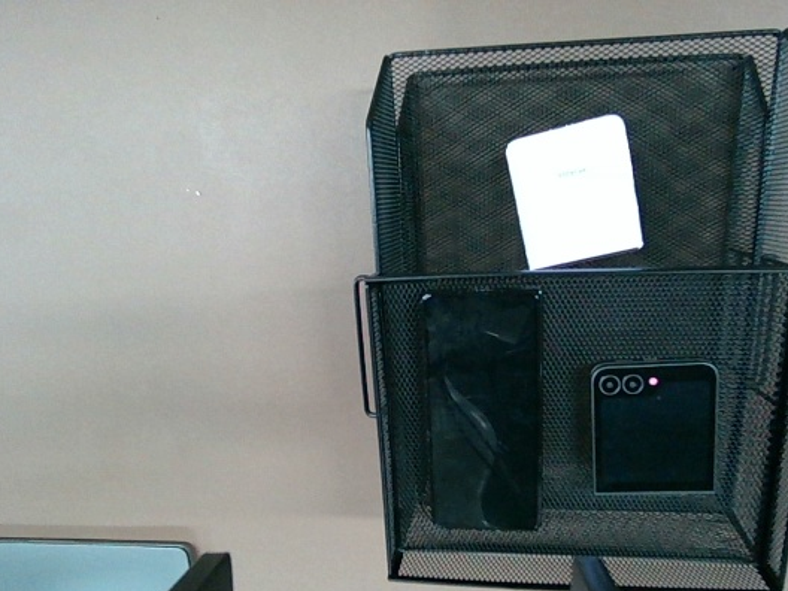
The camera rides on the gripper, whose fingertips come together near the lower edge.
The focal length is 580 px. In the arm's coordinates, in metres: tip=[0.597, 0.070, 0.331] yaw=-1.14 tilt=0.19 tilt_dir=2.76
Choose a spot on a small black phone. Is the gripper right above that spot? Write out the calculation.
Small black phone: at (655, 409)
Where the gripper would land: (467, 381)
Offset right in the picture ≈ 0.111 m
Offset up in the picture ≈ -0.013 m
Picture right, in the arm's axes = (cos(yaw), sin(yaw)) = (cos(-1.14), sin(-1.14)) = (0.418, -0.909)
Picture up, in the arm's axes = (-sin(yaw), cos(yaw)) = (0.909, 0.418)
Move = offset right × picture right + offset up × picture up = 0.111 × (0.418, -0.909) + (-0.013) × (0.909, 0.418) = (0.035, -0.106) m
Target = tip + move = (0.597, 0.070) + (0.035, -0.106) = (0.632, -0.036) m
Distance to move = √(0.035² + (-0.106)²) = 0.112 m
Lined up (within 0.02 m)? 0.112 ≥ 0.02, so no
